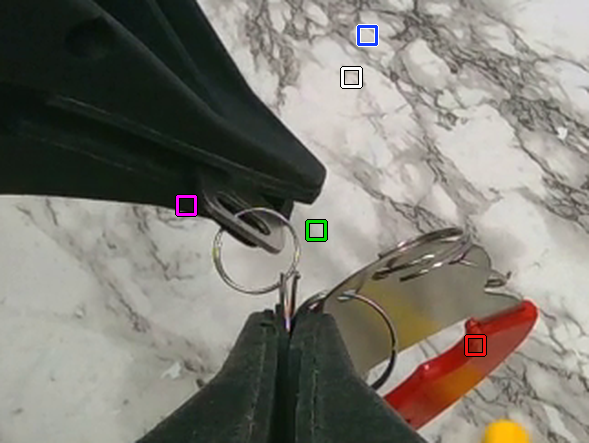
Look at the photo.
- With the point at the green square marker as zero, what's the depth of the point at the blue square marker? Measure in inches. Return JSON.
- {"result_in": 3.0}
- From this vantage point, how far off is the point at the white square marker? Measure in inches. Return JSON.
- {"result_in": 15.5}
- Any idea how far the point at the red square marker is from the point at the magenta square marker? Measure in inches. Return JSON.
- {"result_in": 3.2}
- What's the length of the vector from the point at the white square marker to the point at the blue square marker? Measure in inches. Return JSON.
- {"result_in": 1.4}
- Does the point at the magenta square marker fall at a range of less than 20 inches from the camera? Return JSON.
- {"result": true}
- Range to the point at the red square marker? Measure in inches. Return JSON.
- {"result_in": 7.1}
